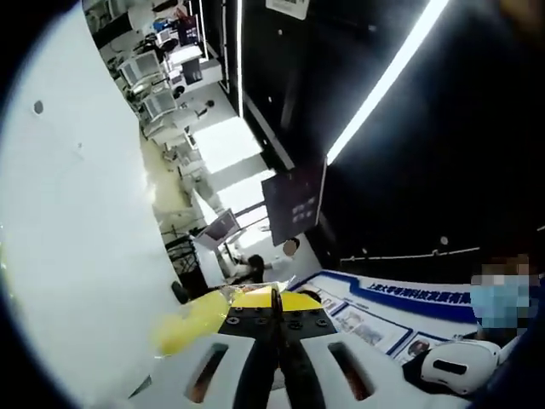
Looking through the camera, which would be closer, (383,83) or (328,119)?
(383,83)

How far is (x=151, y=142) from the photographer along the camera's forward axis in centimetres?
308.1

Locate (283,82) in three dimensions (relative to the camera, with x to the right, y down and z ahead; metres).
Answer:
(0.138, -2.323, 2.855)

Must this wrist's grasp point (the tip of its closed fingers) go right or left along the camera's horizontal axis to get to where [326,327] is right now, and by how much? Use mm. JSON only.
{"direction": "right", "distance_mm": 23}

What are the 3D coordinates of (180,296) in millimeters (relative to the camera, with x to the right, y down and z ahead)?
(-358, 348, 547)

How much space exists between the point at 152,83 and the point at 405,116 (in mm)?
4094

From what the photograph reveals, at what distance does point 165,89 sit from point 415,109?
3.367m

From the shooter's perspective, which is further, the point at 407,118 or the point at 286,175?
the point at 407,118

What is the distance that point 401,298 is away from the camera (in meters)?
1.481

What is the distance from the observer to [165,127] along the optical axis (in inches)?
106.21

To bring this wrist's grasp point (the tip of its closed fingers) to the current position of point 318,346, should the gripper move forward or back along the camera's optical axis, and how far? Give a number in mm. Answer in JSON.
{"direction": "back", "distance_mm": 77}

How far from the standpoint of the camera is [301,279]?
4464 mm

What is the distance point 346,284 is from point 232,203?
136.91 inches

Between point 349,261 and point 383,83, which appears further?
point 349,261

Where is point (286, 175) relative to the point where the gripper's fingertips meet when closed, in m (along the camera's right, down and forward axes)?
(0.050, -0.181, 0.667)

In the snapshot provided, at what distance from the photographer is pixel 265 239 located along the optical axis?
4768mm

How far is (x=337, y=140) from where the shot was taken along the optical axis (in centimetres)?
199.1

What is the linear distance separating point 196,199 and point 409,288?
9.271ft

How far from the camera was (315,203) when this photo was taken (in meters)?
1.056

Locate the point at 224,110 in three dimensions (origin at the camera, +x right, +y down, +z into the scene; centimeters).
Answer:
(-172.8, -316.2, 529.0)

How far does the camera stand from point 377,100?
3.945 ft

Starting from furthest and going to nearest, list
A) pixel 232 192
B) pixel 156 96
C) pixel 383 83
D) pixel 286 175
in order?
1. pixel 232 192
2. pixel 156 96
3. pixel 383 83
4. pixel 286 175

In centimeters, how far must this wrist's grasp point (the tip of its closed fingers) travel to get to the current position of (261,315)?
4.9

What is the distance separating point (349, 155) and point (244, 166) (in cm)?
335.2

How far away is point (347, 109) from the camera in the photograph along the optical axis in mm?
2055

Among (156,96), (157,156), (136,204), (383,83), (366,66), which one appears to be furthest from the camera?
(157,156)

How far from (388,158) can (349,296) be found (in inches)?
80.97
